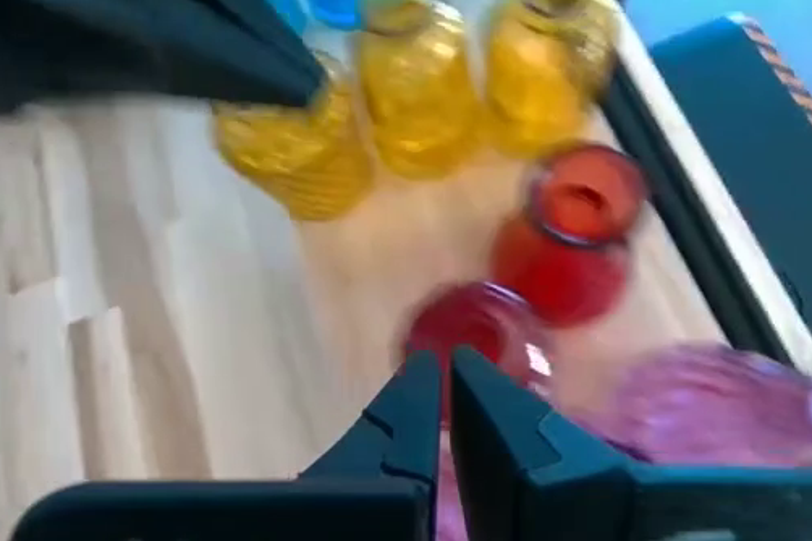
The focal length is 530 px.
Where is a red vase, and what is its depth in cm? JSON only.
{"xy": [562, 243], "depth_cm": 19.3}
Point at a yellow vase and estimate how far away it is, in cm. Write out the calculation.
Position in the image: (291, 148)
Edges: (246, 175), (355, 120)
Apparent size = sqrt((355 - 246)^2 + (175 - 120)^2) = 122 px
Actual size: about 5.8 cm
Distance = focal length * actual size / apparent size = 530 * 5.8 / 122 = 25.2 cm
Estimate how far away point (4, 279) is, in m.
0.398
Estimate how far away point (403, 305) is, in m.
0.294
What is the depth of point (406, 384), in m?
0.085
